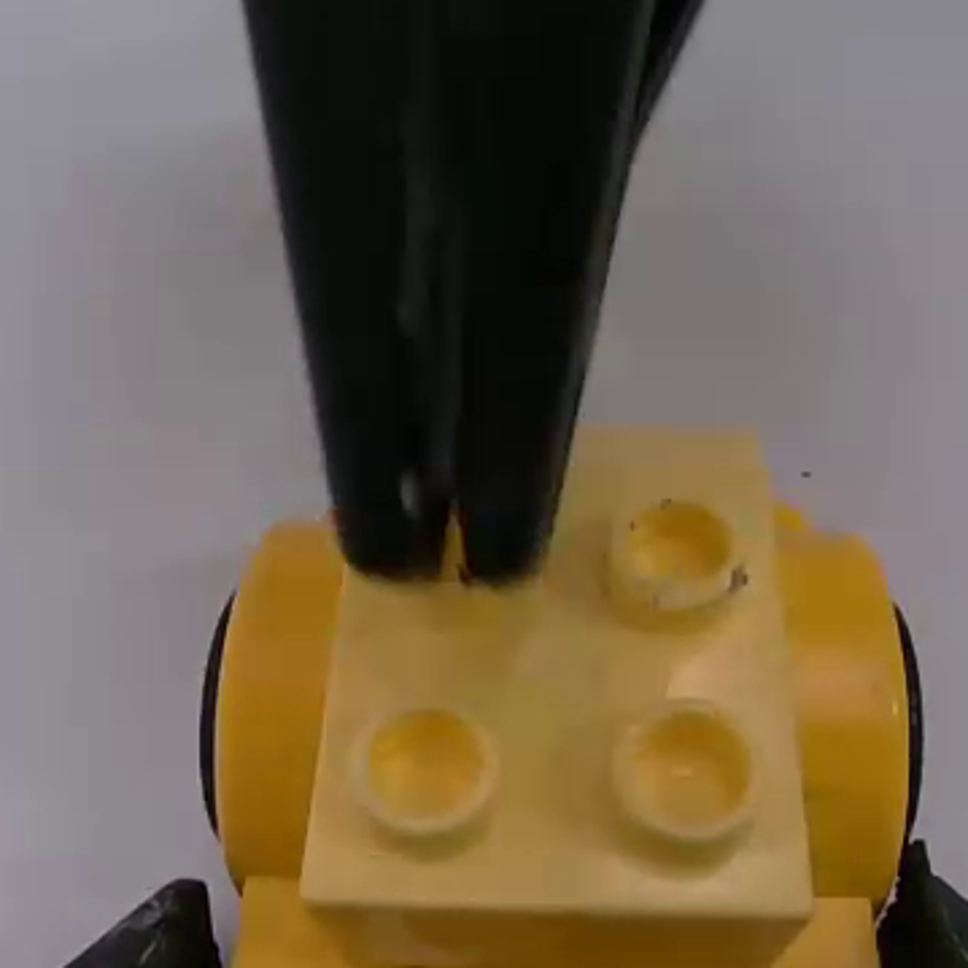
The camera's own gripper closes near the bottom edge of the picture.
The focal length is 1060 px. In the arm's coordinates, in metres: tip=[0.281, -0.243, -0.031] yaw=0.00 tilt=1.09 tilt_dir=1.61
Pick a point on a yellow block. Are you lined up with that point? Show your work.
Yellow block: pixel (556, 783)
Going straight down, the gripper lands at: (527, 944)
Gap right in the picture ≈ 0.004 m
Gap up in the picture ≈ 0.002 m
Picture right, in the arm's axes = (cos(yaw), sin(yaw)) = (cos(0.00), sin(0.00)) = (1.000, 0.000)
Picture up, in the arm's axes = (-sin(yaw), cos(yaw)) = (0.000, 1.000)
Move = gap right × picture right + gap up × picture up = 0.004 × (1.000, 0.000) + 0.002 × (0.000, 1.000) = (0.004, 0.002) m
Goal = tip + move = (0.281, -0.243) + (0.004, 0.002) = (0.285, -0.241) m
Length of the move = √(0.004² + 0.002²) = 0.004 m
Lined up (within 0.02 m)? 0.004 < 0.02, so yes
